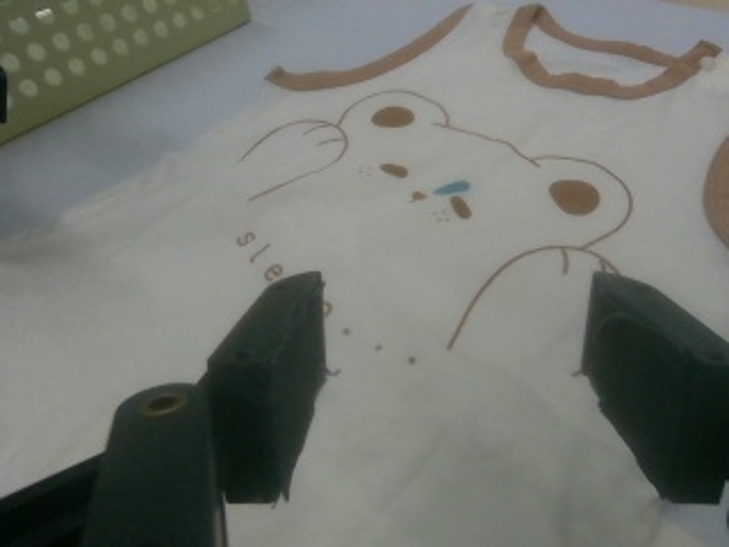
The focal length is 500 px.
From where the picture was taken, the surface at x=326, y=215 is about 23cm away.
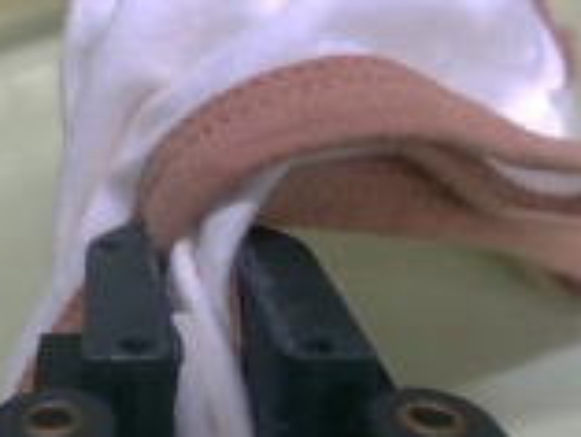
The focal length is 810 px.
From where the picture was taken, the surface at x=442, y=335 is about 17cm away.
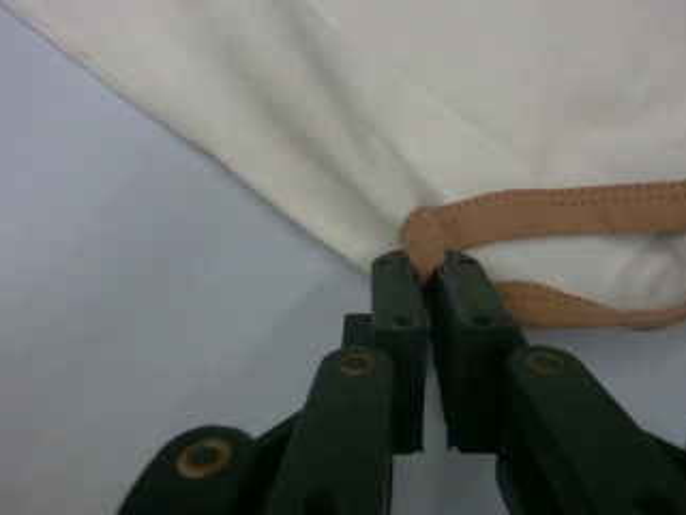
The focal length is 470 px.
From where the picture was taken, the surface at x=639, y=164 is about 10cm away.
